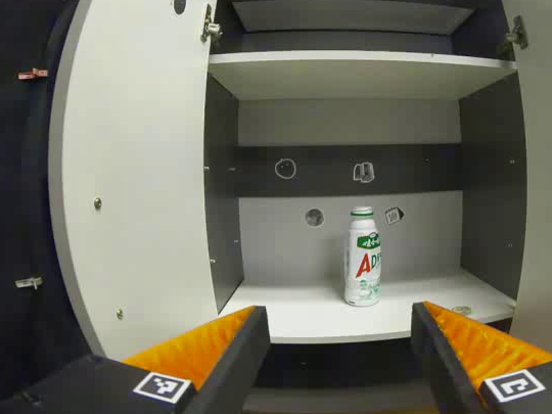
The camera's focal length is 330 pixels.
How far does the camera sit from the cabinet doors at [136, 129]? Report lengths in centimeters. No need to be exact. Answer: 27
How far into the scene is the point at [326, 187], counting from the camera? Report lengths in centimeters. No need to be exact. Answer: 68
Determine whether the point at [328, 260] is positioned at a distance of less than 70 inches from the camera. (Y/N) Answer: Y
